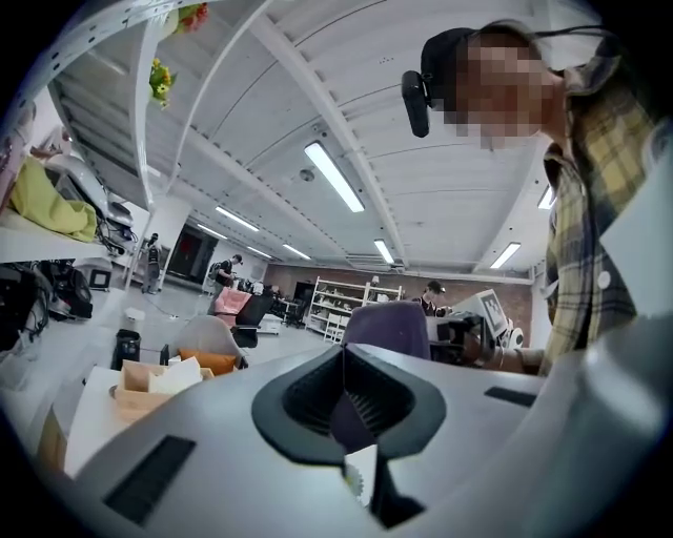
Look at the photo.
**Question:** Need depth of the surface at (408, 188) from the camera.
**Answer:** ~2.10 m

**Question:** Camera distance of the surface at (297, 135)?
**Answer:** ~1.62 m

**Question:** The surface at (261, 173) nearer to the lens than the surface at (266, 139)?
**Answer:** no

**Question:** Has the surface at (337, 128) got more than 2.2 m of space between it and the camera?
**Answer:** no

**Question:** depth from camera for the surface at (374, 136)
**Answer:** ~1.47 m

**Question:** Let me know the depth of the surface at (398, 153).
**Answer:** ~1.61 m

**Question:** need distance the surface at (398, 153) to the surface at (297, 135)
**Answer:** ~1.27 m

